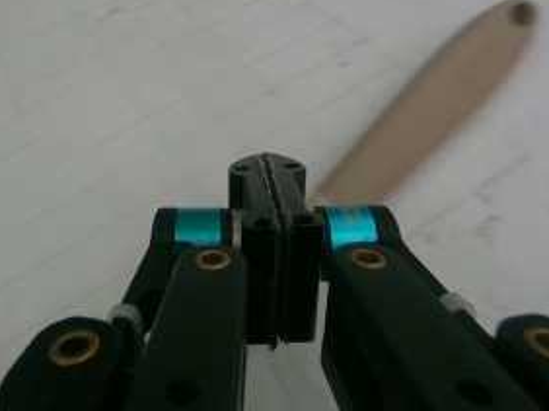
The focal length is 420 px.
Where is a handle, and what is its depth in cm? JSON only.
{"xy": [439, 90], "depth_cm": 15.2}
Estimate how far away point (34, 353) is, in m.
0.051
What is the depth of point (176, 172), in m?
0.154
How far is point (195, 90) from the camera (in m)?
0.179
